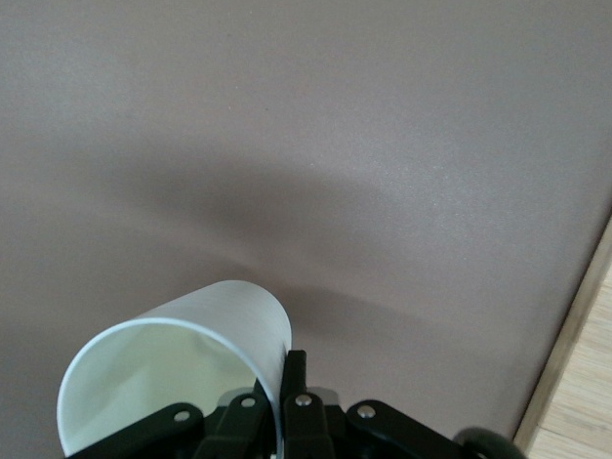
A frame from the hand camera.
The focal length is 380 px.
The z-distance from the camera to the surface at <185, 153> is 232 millimeters.
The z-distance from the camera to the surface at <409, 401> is 237 millimeters.
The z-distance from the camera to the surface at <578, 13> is 206 millimeters.
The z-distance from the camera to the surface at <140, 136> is 233 millimeters.
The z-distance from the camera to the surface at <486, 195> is 220 millimeters.
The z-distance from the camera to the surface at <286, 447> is 89 millimeters.
